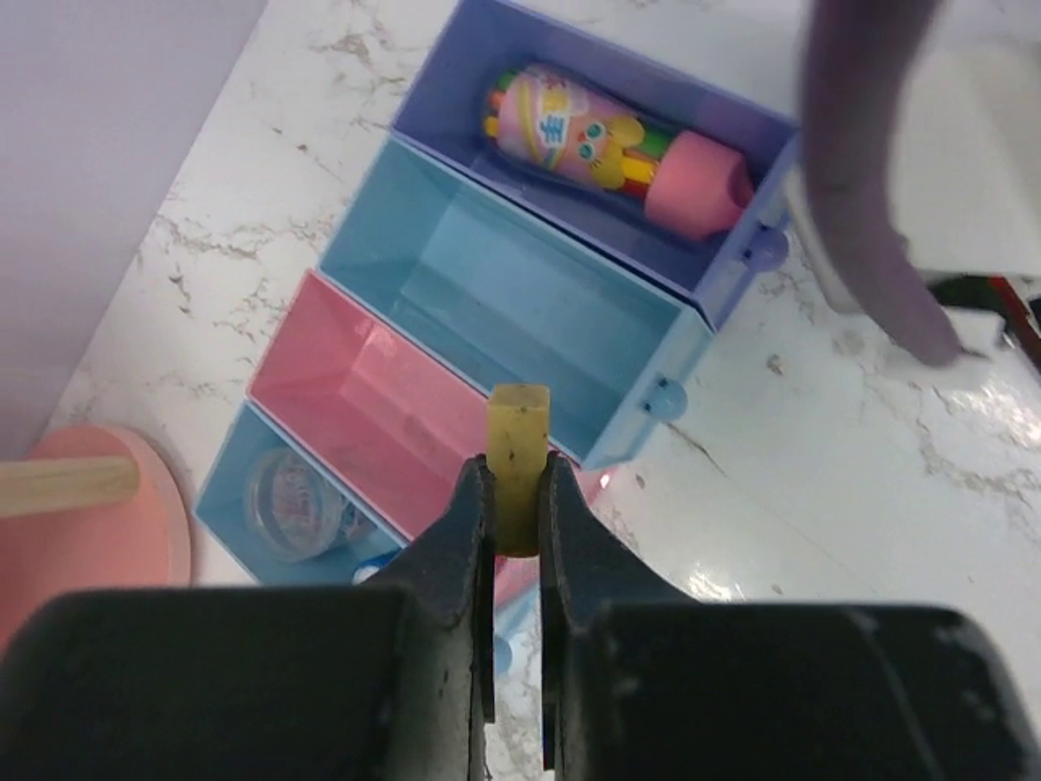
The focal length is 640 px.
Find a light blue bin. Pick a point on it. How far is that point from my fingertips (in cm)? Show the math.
Where the fingertips would meet: pixel (522, 472), depth ~ 14.9 cm
Light blue bin: pixel (485, 285), depth ~ 35.2 cm
Forward = object depth - fingertip depth = 35.2 - 14.9 = 20.3 cm
Right of the fingertips ~ -2.3 cm
Down from the fingertips ~ -7.8 cm
Total distance = sqrt(forward**2 + right**2 + down**2) = sqrt(20.3**2 + (-2.3)**2 + (-7.8)**2) = 21.9 cm
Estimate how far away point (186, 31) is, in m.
0.40
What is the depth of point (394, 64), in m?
0.38
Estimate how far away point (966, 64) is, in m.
0.13
